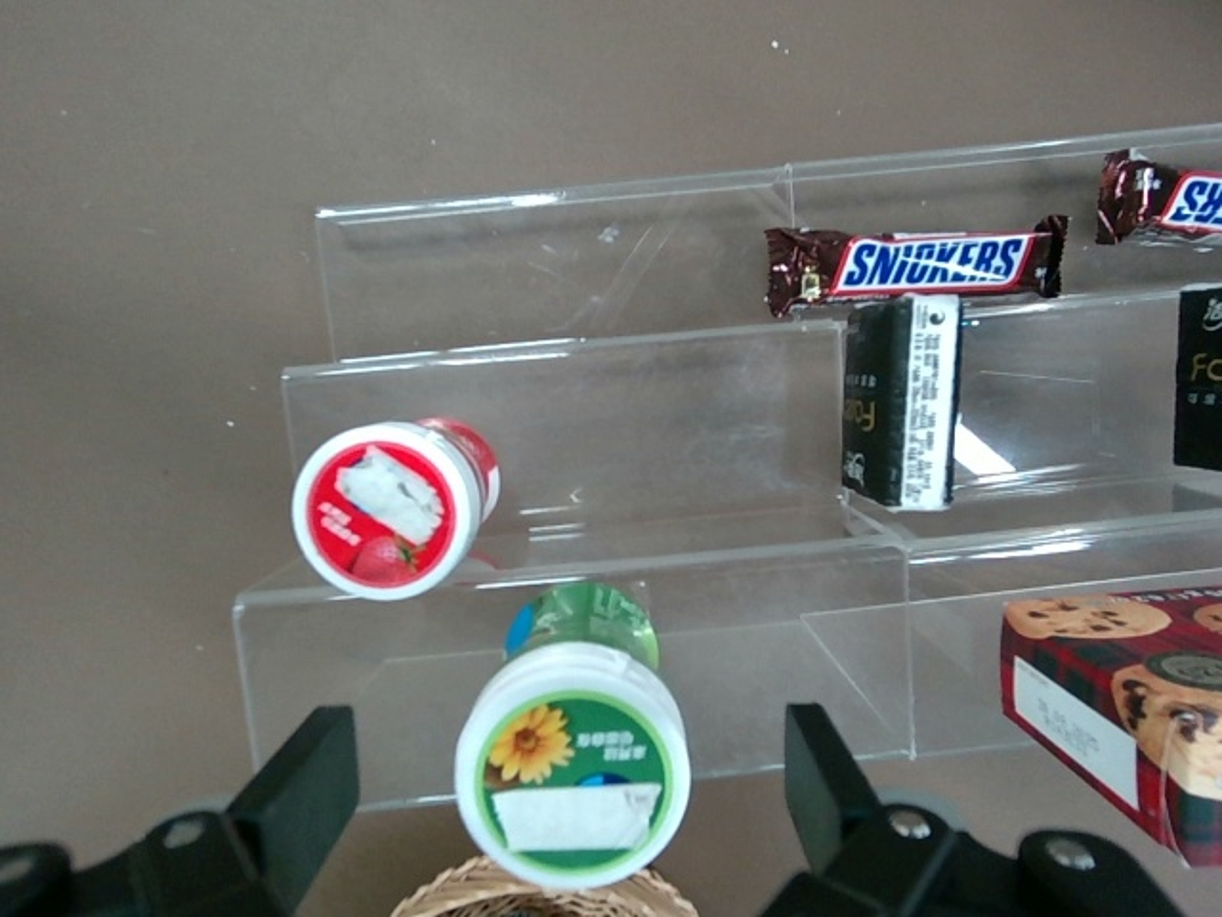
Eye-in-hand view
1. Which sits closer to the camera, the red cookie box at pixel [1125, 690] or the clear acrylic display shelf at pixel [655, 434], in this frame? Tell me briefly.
That's the red cookie box.
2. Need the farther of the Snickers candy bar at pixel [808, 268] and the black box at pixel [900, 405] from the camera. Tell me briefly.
That would be the Snickers candy bar.
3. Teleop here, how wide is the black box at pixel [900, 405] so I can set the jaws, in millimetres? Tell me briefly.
Close to 43 millimeters.
